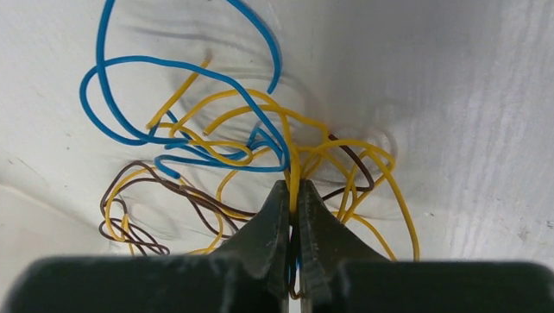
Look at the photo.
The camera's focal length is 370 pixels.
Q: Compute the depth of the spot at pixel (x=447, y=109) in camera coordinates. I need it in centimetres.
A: 10.5 cm
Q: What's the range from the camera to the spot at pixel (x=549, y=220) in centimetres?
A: 12.5 cm
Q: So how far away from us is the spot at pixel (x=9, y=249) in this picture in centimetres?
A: 29.5 cm
